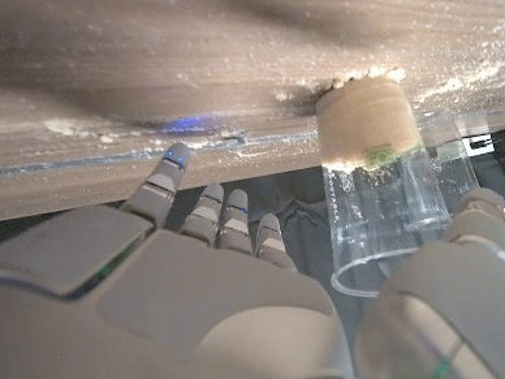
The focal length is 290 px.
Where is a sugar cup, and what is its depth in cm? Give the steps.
Position in the image: (387, 185)
Edges: (326, 191), (437, 181)
Span in pixels = sqrt((437 - 326)^2 + (191 - 181)^2) = 111 px
Physical span: about 6.8 cm
Distance from the camera = focal length * physical span / span in pixels = 290 * 6.8 / 111 = 17.8 cm
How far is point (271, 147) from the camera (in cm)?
34.0
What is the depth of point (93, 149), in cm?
20.6
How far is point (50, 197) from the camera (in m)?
0.328
